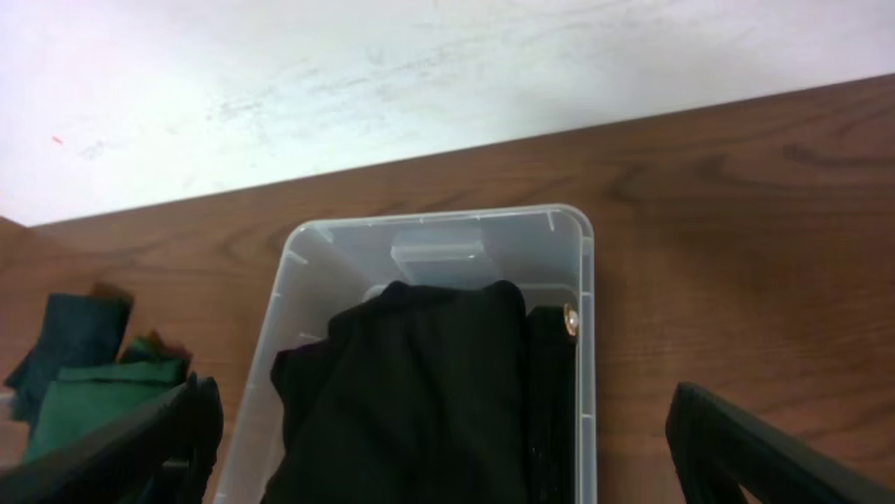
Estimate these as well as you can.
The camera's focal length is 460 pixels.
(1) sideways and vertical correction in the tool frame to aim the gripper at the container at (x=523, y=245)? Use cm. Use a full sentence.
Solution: The sideways and vertical offset from the gripper's axis to the container at (x=523, y=245) is 6.8 cm to the right and 9.1 cm down.
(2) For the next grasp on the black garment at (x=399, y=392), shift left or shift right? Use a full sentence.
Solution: The lateral correction needed for the black garment at (x=399, y=392) is to the left.
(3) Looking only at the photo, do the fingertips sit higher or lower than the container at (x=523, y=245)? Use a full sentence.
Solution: The fingertips are lower in the photo.
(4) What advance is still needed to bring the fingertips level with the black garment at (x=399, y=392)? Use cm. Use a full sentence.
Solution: The forward offset of the black garment at (x=399, y=392) from the gripper's fingertips along the gripper's axis is 19.1 cm.
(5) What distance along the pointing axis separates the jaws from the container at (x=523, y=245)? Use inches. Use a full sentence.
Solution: In the gripper's forward direction, the gap from the tips to the container at (x=523, y=245) measures 11.5 in.
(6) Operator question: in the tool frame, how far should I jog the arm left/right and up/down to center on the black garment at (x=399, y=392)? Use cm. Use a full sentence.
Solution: To line the gripper up with the black garment at (x=399, y=392) in its own frame, it should move 3.4 cm to the left and 16.5 cm down.
